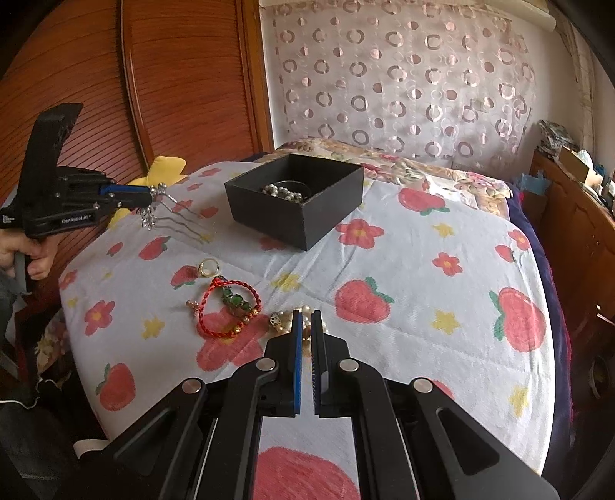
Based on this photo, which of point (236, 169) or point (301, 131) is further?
point (301, 131)

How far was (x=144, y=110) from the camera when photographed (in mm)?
619

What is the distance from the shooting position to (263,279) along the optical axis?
224mm

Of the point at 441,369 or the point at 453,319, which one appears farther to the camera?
the point at 453,319

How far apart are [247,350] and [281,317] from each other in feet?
0.125

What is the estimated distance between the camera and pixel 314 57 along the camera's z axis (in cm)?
149.3

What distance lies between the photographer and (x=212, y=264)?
245mm

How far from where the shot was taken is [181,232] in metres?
0.301

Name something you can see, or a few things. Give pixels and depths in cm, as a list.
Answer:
- wooden headboard (185,77): 70.7 cm
- strawberry-print sheet (423,269): 21.7 cm
- box (304,215): 21.6 cm

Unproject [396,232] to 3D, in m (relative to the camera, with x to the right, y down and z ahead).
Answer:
(0.107, -0.032, 0.265)

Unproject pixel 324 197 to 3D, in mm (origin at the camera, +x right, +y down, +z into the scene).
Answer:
(18, -62, 231)

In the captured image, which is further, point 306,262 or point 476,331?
point 306,262

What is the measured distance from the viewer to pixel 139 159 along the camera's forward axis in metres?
0.717

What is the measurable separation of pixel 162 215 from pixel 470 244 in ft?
1.539

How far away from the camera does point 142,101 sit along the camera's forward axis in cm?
58.9

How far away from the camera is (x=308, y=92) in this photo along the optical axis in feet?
5.778

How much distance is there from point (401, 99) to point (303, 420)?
2.080 m

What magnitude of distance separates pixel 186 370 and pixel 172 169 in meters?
0.716
